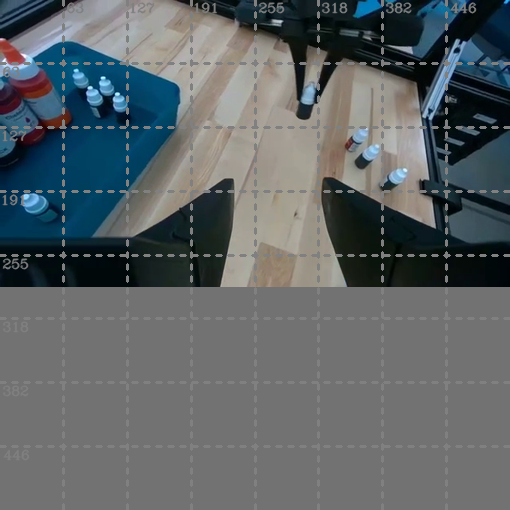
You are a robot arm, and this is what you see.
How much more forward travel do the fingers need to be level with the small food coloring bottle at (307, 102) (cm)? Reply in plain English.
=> For the fingertips to be even with the small food coloring bottle at (307, 102), the arm must advance 21.1 centimetres.
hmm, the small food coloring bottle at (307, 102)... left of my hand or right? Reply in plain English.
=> To reach the small food coloring bottle at (307, 102), the hand has to go right.
